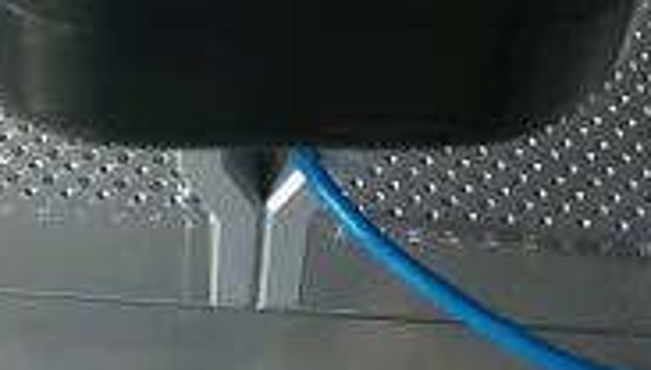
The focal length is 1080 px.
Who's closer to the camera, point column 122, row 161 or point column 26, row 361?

Point column 26, row 361 is in front.

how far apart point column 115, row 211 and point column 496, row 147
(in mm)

Close to 222 millimeters.

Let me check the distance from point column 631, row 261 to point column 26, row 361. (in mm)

It's about 317 millimeters.

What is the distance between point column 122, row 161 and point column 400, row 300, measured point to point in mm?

My estimate is 173 millimeters.

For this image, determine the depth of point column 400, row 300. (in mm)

Around 556 millimeters.

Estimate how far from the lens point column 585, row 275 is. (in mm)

583 millimeters.

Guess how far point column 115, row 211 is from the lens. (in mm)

572 millimeters or so.

